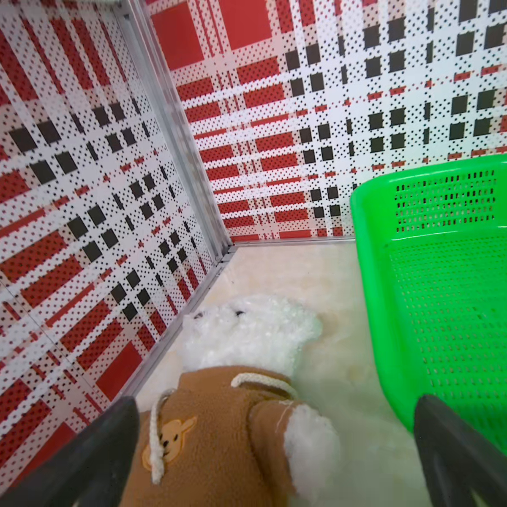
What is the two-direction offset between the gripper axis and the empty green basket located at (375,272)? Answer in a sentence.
Move the gripper 3.6 inches to the right and 1.8 inches down.

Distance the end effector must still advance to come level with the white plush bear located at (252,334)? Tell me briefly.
5.2 inches forward.

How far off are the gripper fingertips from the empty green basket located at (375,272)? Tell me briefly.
Approximately 7.5 inches.

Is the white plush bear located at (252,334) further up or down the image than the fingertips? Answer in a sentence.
In the image, the white plush bear located at (252,334) appears further up.

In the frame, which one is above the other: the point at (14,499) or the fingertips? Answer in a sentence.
In the frame, the fingertips are above the point at (14,499).

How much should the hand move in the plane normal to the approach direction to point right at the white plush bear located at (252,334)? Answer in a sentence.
In the gripper frame, pointing the fingers straight at the white plush bear located at (252,334) calls for a shift of 0.8 inches to the left and 3.5 inches down.

